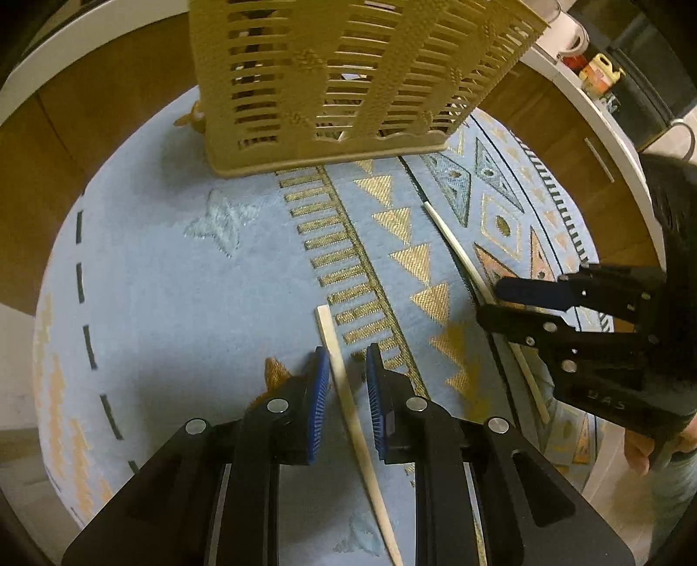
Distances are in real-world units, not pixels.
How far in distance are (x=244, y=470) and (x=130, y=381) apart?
0.333 ft

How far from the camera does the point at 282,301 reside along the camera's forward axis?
0.432ft

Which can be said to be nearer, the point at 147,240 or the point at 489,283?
the point at 147,240

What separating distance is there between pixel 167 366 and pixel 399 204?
165 mm

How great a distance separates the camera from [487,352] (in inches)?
6.09

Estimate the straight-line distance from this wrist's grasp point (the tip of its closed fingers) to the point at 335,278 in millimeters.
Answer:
42

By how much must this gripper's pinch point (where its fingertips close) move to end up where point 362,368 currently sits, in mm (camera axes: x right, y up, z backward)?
(8, -6, -2)

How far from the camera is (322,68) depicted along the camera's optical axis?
0.088 meters

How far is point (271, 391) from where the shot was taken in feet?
0.391

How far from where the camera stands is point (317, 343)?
5.15 inches

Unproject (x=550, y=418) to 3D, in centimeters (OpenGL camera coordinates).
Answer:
(17.1, -11.0, -15.8)

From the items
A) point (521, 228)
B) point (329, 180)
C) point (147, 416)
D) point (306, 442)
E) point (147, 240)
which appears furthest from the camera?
point (521, 228)

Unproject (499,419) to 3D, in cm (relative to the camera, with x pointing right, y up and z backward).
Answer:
(4.6, -4.0, -6.4)

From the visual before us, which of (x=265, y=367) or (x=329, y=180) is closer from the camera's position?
(x=265, y=367)

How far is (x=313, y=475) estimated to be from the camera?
11.2 centimetres

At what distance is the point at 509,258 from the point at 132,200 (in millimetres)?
270

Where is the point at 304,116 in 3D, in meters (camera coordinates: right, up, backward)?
(-0.022, 0.089, -0.116)

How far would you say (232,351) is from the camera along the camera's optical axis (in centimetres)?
11.9

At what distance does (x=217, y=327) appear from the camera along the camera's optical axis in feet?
0.394

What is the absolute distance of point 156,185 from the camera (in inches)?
5.03

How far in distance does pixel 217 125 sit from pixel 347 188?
0.285ft

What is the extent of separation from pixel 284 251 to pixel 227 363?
0.212 feet

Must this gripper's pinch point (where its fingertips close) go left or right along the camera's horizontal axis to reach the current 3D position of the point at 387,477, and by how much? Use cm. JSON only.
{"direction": "right", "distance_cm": 2.2}

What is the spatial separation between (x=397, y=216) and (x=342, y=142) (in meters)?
0.058

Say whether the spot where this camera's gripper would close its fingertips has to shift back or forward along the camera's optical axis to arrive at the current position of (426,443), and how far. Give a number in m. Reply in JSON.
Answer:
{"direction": "back", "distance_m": 0.070}

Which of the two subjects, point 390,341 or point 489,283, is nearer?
point 390,341

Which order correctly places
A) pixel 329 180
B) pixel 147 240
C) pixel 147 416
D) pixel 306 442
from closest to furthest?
1. pixel 306 442
2. pixel 147 416
3. pixel 147 240
4. pixel 329 180
